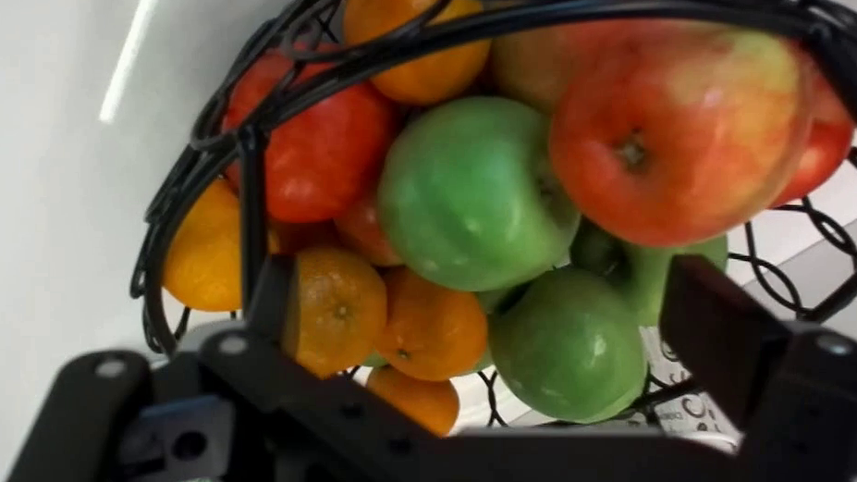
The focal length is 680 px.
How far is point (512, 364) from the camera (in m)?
0.322
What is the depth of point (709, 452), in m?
0.091
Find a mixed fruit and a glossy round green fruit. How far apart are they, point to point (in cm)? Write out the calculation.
Mixed fruit: at (434, 327), depth ≈ 30.0 cm
Glossy round green fruit: at (479, 191), depth ≈ 22.0 cm
Difference across the image ≈ 5.8 cm
Depth difference = 30.0 - 22.0 = 8.0 cm
Straight-line distance = √(difference across the image² + depth difference²) = √(5.8² + 8.0²) = 9.9 cm
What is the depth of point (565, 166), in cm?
20.3
